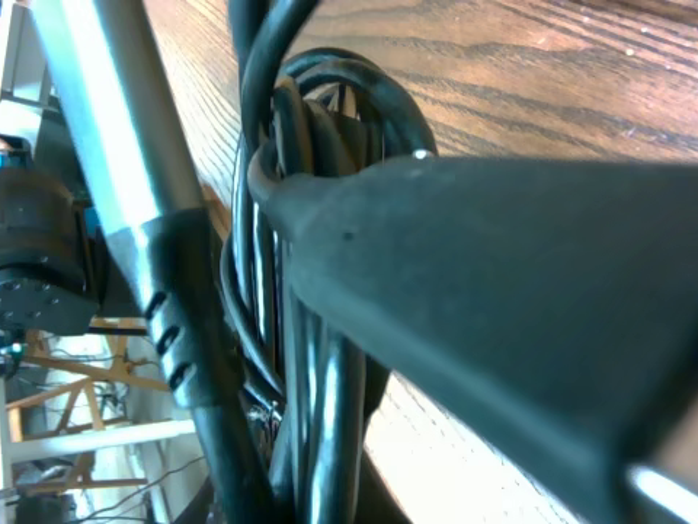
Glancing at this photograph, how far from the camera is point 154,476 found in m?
2.374

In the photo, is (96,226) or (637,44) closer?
(637,44)

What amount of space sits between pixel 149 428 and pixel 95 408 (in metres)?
1.016

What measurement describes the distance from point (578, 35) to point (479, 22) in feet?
0.147

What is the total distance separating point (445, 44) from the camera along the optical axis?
216 millimetres

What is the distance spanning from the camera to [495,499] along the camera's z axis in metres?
0.185

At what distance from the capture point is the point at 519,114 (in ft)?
0.618

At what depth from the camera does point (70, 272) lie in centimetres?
24.5

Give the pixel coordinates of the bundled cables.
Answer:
(303, 366)

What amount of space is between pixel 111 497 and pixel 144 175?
9.953 ft

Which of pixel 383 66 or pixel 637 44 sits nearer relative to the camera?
pixel 637 44

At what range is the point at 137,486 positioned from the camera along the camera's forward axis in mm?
2453

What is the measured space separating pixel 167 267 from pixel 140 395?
9.537 ft

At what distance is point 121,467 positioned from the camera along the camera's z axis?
2647mm

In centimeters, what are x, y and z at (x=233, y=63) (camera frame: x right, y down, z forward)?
(-9.0, -15.5, 36.0)

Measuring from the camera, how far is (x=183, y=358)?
69mm

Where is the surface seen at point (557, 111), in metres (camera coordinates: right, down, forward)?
(0.076, -0.055, 0.178)

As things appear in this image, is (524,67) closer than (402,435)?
Yes
